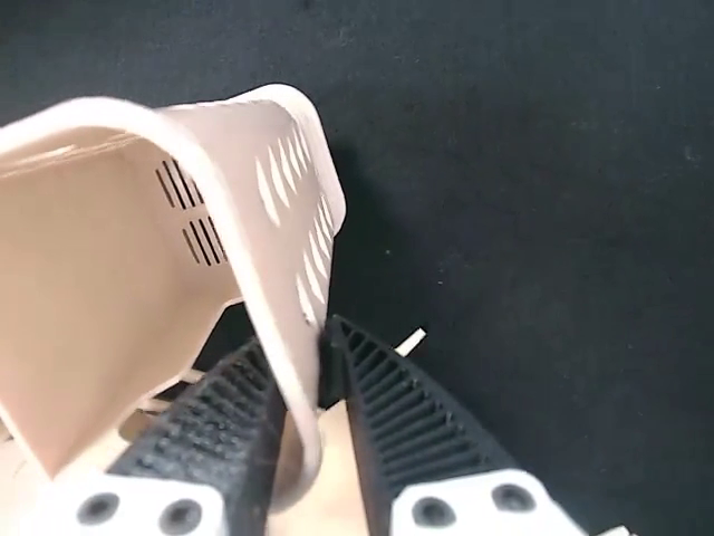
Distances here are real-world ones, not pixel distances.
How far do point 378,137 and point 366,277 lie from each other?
0.212 ft

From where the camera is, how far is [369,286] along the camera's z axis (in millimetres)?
232

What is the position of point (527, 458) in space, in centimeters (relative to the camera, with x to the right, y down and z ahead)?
(7.7, 8.5, 22.2)

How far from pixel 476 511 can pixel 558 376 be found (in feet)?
0.536

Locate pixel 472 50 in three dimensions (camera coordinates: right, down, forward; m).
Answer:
(0.055, -0.096, 0.230)

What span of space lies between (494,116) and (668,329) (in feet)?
0.388

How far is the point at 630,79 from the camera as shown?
22.2cm

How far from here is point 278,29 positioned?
0.792 ft

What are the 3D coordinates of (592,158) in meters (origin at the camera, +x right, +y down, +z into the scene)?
(0.106, -0.046, 0.222)

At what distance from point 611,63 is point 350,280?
0.150 m

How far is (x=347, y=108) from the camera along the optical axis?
0.236 m

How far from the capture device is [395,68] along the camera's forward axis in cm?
23.4

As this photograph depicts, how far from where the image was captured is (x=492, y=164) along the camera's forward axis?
227mm

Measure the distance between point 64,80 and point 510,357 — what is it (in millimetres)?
253

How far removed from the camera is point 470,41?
0.231 meters

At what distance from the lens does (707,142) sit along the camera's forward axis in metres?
0.217

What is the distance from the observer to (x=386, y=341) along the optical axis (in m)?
0.230

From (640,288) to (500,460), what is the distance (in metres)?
0.167
